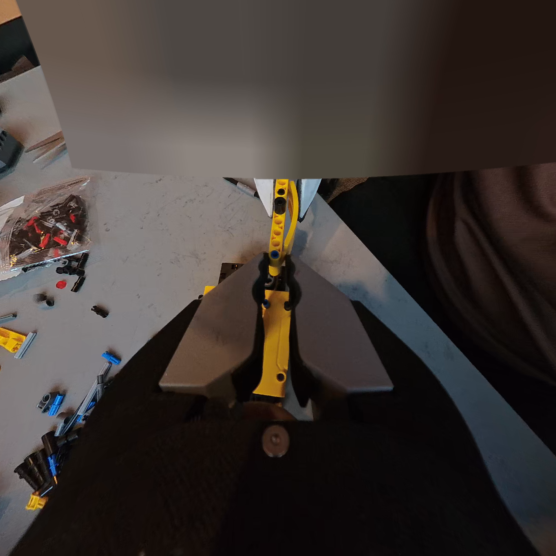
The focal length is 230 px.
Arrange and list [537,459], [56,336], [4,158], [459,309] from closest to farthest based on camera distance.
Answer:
[537,459] < [56,336] < [459,309] < [4,158]

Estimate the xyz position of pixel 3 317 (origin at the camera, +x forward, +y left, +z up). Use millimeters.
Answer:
(223, 263, -38)

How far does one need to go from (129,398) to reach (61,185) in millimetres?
325

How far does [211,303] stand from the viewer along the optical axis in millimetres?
93

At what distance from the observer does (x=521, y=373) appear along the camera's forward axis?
0.867ft

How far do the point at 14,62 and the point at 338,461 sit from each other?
0.687 m

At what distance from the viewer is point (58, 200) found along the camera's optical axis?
25.9 centimetres

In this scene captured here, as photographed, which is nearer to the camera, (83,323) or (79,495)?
(79,495)

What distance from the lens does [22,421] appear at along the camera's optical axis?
7.62 inches

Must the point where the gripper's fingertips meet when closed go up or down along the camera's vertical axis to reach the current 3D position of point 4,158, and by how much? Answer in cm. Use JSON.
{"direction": "up", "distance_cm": 13.3}

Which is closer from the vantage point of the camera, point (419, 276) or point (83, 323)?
point (83, 323)

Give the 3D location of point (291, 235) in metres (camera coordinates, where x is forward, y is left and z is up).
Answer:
(0.148, -0.009, 0.027)

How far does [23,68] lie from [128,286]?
0.500 m

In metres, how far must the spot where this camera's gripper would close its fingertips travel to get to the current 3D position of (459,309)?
0.226

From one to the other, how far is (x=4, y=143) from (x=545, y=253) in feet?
1.875

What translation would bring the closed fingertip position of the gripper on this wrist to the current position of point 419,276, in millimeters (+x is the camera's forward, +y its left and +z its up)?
(156, -187, -12)

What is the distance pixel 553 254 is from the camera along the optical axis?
0.170 metres

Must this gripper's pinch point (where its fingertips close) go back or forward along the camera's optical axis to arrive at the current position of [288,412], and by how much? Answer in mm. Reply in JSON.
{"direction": "forward", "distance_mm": 22}

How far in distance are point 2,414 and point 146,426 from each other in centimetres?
25.8

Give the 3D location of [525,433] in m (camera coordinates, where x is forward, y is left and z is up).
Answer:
(0.161, -0.171, -0.107)

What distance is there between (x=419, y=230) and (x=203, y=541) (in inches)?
13.92

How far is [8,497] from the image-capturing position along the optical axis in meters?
0.176

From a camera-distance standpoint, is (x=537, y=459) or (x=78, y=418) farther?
(x=78, y=418)

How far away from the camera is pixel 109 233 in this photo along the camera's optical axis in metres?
0.251

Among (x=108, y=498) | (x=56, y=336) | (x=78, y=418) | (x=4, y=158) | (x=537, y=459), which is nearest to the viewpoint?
(x=108, y=498)

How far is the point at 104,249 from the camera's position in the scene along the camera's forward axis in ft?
0.804

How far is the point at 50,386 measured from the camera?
201 millimetres
